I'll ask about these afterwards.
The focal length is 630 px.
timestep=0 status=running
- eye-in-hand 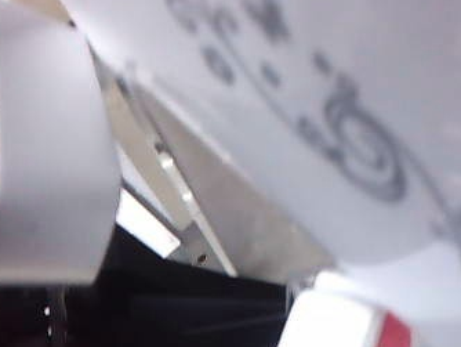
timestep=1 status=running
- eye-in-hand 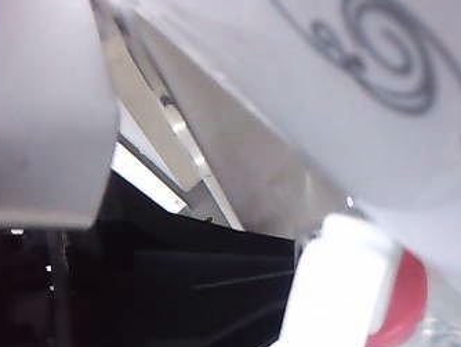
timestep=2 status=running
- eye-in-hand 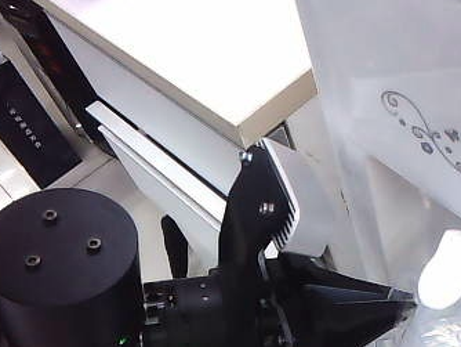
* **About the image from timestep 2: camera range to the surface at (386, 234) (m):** 0.352
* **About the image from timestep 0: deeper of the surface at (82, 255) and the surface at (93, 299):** surface at (93, 299)
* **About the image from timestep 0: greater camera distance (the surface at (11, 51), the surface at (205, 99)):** surface at (11, 51)
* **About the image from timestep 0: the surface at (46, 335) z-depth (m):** 0.163
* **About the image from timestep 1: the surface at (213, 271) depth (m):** 0.178
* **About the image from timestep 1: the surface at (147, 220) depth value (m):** 0.181
